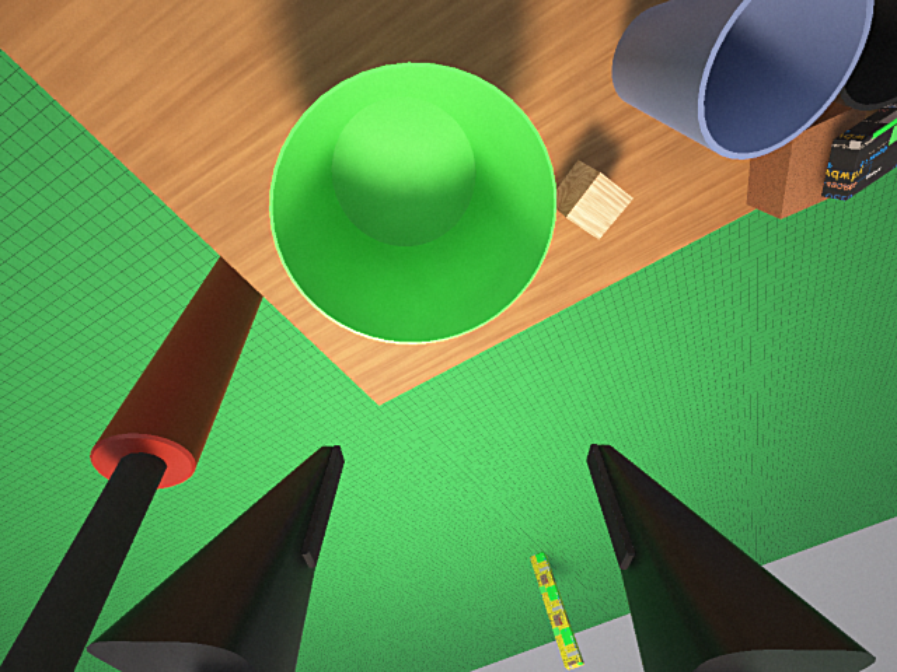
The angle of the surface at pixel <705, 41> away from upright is 6 deg.
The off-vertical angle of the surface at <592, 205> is 90 deg.
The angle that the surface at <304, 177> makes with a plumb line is 13 deg.
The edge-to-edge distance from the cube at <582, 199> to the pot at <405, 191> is 5.3 cm.
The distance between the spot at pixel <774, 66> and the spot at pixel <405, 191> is 23.0 cm.
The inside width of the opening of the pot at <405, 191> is 14.5 cm.
